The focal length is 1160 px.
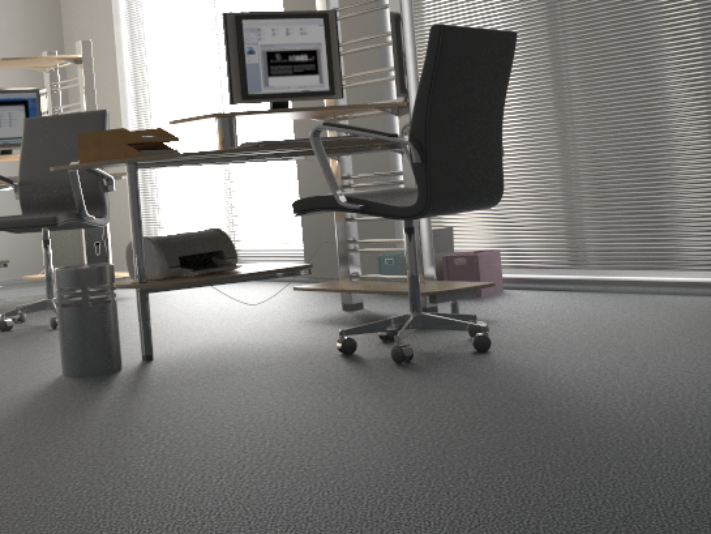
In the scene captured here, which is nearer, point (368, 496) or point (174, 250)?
point (368, 496)

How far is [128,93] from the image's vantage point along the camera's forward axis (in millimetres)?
8297

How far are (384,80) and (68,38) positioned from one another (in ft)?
15.0

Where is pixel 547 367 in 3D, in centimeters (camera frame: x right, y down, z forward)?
(56, 29, 347)

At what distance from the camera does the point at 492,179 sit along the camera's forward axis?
3.94 meters

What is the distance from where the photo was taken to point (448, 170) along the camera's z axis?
3708 mm

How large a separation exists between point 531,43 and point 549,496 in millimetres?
3641

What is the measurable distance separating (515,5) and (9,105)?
3.16 meters

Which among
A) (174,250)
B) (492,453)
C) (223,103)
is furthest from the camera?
(223,103)

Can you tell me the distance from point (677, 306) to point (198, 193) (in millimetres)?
3915

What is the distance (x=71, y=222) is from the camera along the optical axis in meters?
5.41

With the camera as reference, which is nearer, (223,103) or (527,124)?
(527,124)

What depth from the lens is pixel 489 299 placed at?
17.3ft

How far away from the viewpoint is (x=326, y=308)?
539cm

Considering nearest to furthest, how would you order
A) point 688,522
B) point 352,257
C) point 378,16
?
point 688,522 → point 352,257 → point 378,16

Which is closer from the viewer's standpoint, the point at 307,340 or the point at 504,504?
the point at 504,504

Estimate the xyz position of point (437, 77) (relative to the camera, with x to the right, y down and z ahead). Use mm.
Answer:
(253, -584, 3573)

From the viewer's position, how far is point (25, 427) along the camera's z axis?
10.2 ft

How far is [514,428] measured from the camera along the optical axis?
272 cm

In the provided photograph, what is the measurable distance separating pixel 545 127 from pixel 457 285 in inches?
47.1

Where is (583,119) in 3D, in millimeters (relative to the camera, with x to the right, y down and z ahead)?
(1028, -669, 5305)

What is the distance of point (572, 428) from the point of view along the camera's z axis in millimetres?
2680

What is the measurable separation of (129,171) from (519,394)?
173 cm
